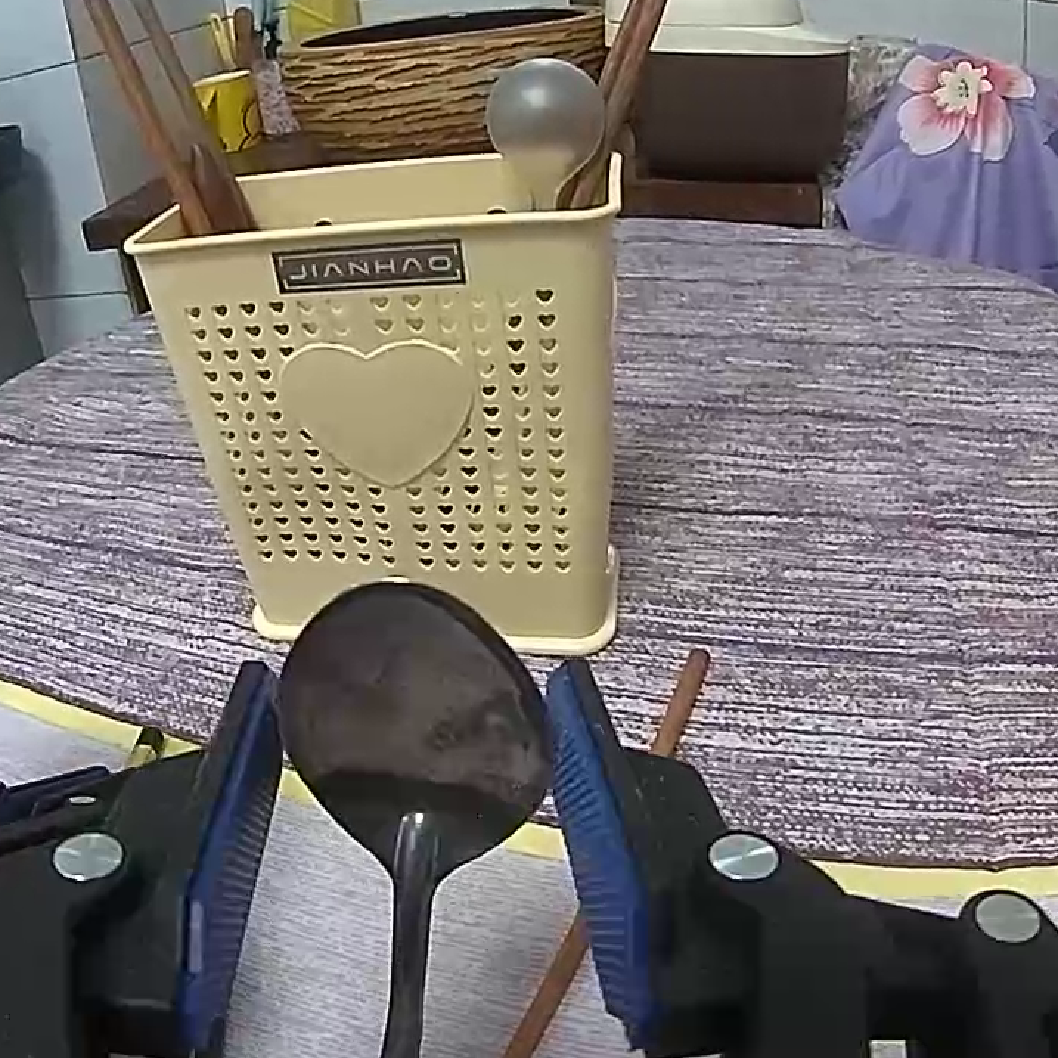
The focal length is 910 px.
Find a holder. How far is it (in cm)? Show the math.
Location: (399, 405)
Edge pixels: (183, 400), (609, 405)
Apparent size = sqrt((609 - 183)^2 + (405 - 400)^2) = 426 px
Actual size ≈ 13.1 cm
Distance from the camera = focal length * actual size / apparent size = 910 * 13.1 / 426 = 28.0 cm
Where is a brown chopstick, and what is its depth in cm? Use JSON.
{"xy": [517, 1039], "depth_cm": 18.8}
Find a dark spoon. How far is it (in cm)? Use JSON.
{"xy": [413, 744], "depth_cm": 10.8}
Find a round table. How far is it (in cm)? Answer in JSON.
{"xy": [930, 508], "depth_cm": 33.4}
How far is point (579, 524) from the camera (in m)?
0.277
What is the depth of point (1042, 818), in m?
0.204
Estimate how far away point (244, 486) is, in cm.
29.8
